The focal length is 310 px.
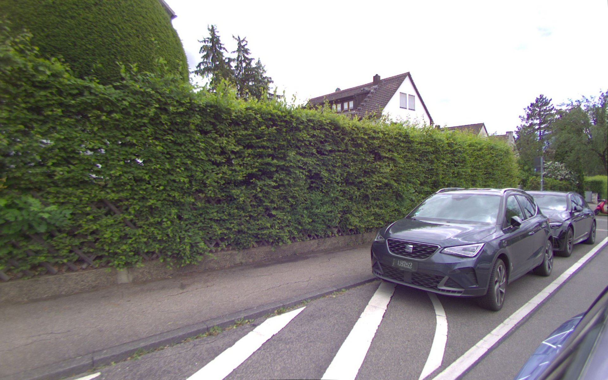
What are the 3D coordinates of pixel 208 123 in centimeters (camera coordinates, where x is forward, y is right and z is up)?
(496, -144, 95)

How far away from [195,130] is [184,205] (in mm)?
1139

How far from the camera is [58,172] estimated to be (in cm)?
379

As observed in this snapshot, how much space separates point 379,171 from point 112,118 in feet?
19.5

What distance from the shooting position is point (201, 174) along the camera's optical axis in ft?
16.4

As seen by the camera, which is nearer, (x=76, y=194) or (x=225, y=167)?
(x=76, y=194)

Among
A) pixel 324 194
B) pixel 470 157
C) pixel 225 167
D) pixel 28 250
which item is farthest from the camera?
pixel 470 157

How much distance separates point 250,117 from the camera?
5.38 m

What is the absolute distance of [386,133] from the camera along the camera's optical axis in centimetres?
771

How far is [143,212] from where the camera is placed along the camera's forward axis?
177 inches

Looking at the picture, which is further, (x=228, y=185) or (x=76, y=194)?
(x=228, y=185)

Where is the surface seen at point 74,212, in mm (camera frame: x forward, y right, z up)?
(3978, -2856, -324)

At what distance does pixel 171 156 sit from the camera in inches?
184

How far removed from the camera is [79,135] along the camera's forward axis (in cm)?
383

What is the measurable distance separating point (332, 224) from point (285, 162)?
1986 millimetres

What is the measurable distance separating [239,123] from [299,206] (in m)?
1.92

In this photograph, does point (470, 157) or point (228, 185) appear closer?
point (228, 185)

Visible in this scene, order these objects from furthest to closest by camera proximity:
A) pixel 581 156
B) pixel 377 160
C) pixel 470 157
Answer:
pixel 581 156 → pixel 470 157 → pixel 377 160

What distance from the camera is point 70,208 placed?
3885 millimetres

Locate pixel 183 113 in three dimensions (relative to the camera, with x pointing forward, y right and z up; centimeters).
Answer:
(463, -172, 104)

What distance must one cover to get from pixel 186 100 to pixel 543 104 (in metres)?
83.9

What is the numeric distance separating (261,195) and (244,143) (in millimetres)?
972

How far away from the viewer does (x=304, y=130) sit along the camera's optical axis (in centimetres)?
617
